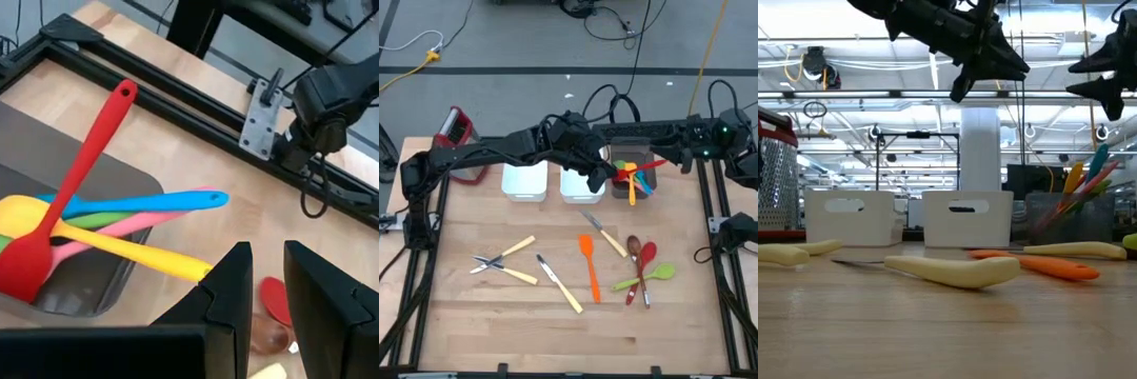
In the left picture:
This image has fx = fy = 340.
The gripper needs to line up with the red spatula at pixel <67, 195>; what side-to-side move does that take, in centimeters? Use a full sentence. The left/right displacement of the red spatula at pixel <67, 195> relative to the tool tip is 13.9 cm left.
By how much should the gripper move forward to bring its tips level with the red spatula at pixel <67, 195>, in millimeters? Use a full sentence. The forward offset of the red spatula at pixel <67, 195> from the gripper's fingertips along the gripper's axis is 150 mm.
